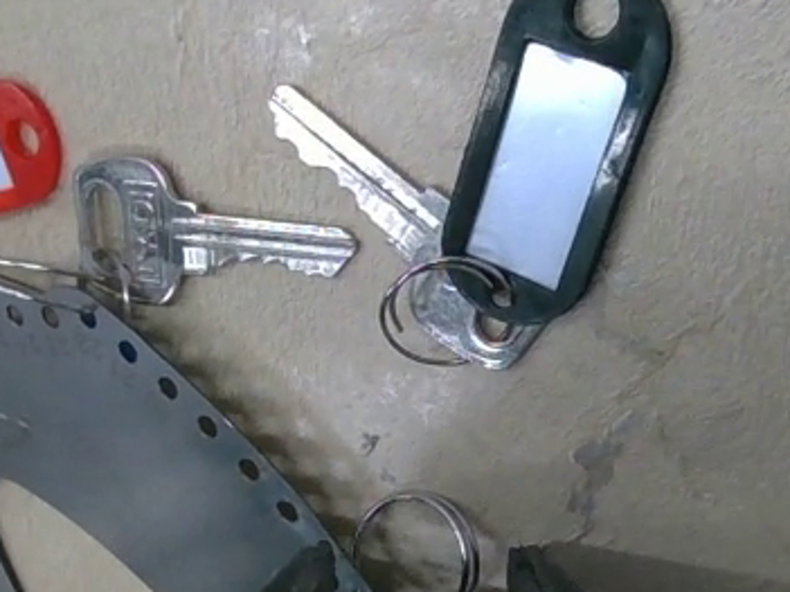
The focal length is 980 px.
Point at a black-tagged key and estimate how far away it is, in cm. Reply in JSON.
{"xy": [572, 91], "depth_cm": 12.3}
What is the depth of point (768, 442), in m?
0.131
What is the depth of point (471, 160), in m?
0.133
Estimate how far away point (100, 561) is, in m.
0.202
